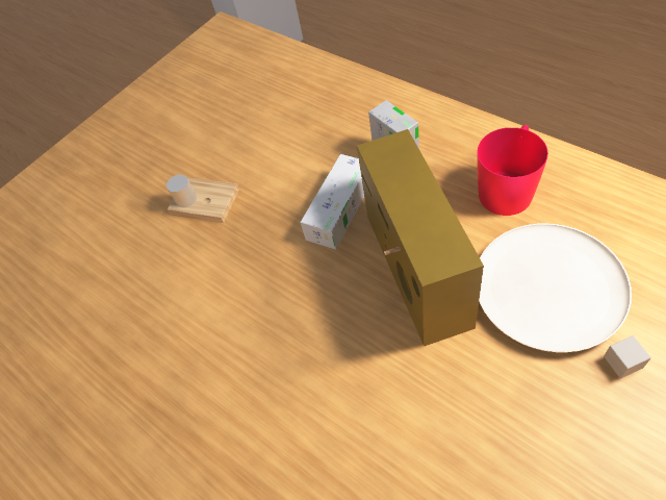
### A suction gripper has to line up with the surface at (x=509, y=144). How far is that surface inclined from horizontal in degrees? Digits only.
86

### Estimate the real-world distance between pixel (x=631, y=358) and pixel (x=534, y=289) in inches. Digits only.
5.1

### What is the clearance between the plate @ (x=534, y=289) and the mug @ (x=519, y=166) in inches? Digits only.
1.1

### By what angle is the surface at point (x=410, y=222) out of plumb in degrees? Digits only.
90

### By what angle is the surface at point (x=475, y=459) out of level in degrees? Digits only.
0

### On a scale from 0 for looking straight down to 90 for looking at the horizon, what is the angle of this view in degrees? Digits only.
35

